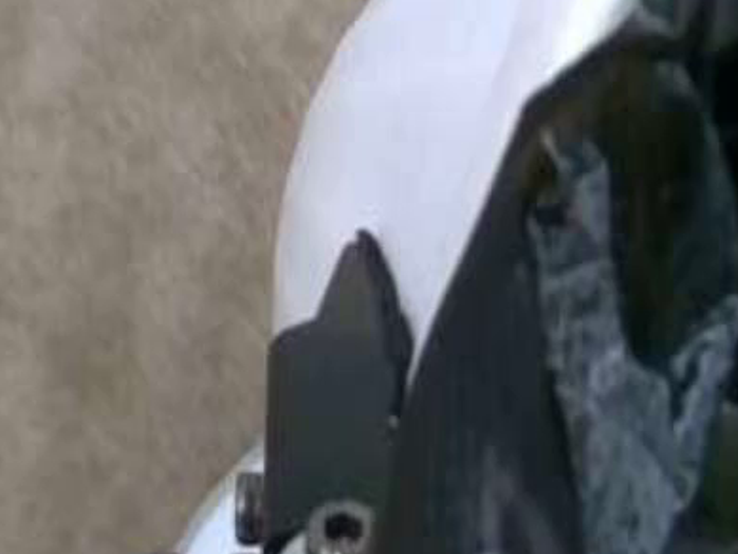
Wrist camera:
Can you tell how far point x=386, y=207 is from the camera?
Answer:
200 millimeters.
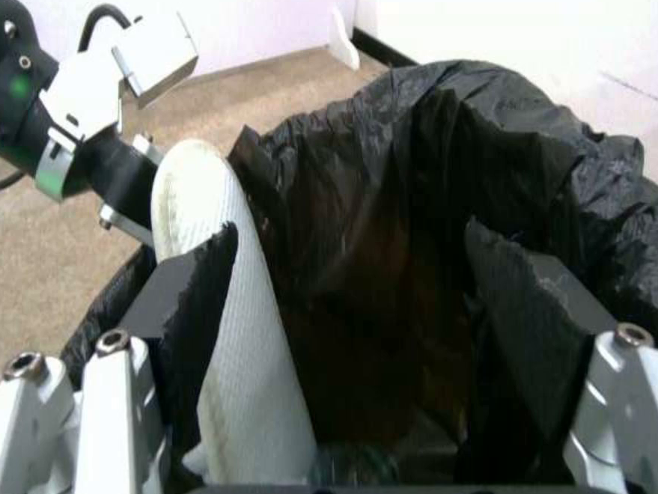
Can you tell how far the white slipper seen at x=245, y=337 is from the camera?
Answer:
182 millimeters.
